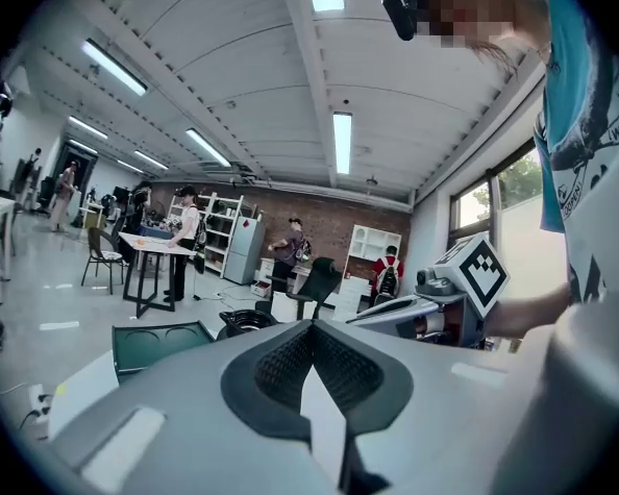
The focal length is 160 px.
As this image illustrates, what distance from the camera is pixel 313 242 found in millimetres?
3626

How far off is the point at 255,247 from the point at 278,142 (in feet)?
7.441

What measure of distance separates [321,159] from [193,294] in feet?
10.672

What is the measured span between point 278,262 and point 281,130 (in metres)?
2.211

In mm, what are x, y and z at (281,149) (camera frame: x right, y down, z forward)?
(-539, -1897, 2733)

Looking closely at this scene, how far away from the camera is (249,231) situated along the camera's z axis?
336.5 centimetres

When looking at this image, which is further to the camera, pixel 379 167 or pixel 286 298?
pixel 379 167

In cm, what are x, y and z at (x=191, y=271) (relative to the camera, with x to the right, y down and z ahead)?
(-255.8, 52.6, 294.1)

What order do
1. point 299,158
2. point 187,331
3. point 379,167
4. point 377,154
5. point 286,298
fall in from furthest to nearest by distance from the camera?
1. point 299,158
2. point 379,167
3. point 377,154
4. point 286,298
5. point 187,331

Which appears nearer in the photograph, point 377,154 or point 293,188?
point 377,154

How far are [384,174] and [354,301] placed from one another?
250.7 centimetres

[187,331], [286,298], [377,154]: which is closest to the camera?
[187,331]

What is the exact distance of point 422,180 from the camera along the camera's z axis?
2.455 meters

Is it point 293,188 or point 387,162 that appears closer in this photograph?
point 387,162

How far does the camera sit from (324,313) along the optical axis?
112.93 inches

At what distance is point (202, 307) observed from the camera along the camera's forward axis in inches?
70.27

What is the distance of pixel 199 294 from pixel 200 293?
0.051m

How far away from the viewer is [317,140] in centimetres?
229.7

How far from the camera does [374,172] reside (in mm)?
2747

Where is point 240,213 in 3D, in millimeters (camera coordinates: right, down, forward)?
(-1655, -819, 3543)

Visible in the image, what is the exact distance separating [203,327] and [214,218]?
13.572 feet

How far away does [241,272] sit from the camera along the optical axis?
328.7cm

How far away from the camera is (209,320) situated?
1.588 metres
